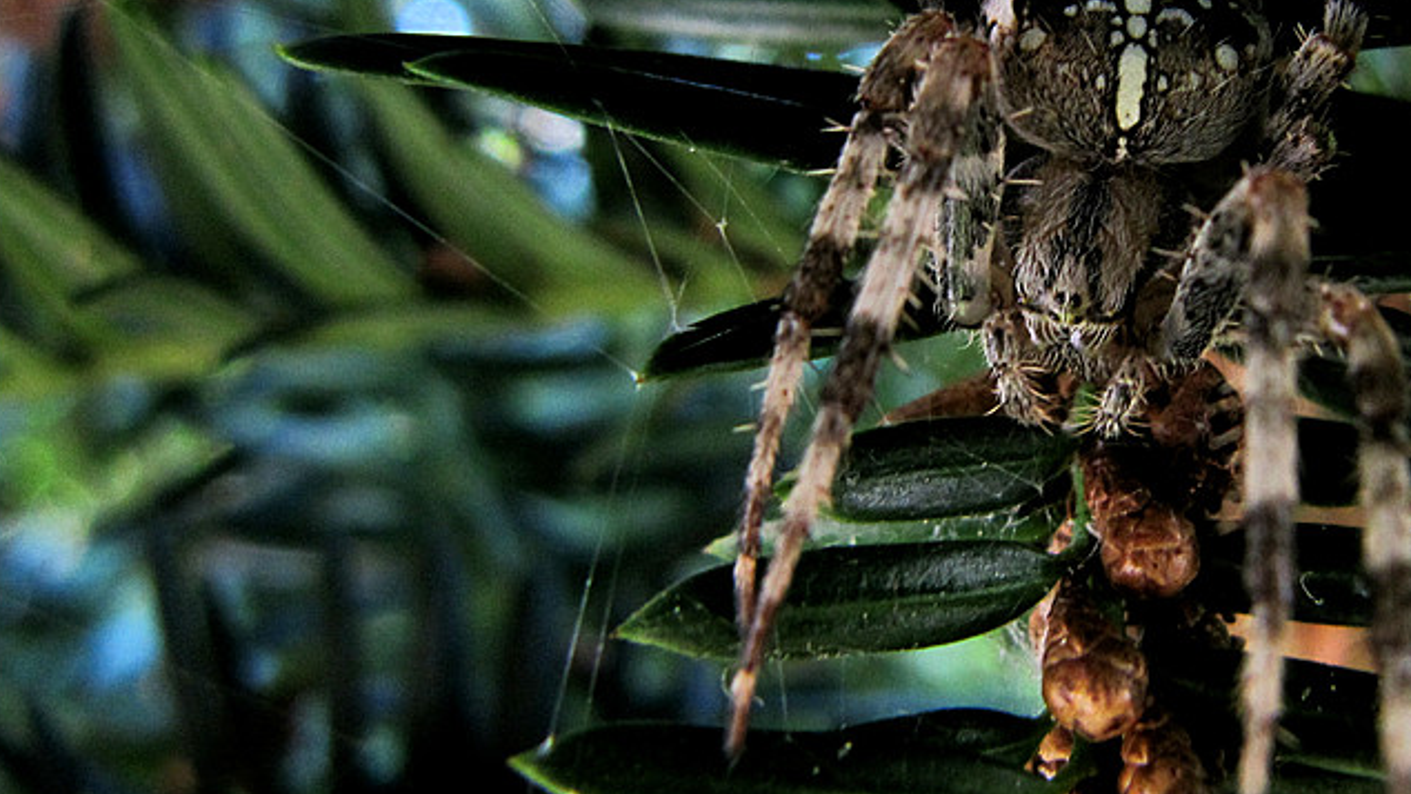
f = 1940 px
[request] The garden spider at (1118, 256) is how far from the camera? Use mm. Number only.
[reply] 62
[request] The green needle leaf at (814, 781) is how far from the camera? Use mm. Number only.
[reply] 46
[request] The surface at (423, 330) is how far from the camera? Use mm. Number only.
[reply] 76
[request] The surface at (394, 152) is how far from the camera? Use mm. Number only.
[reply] 74
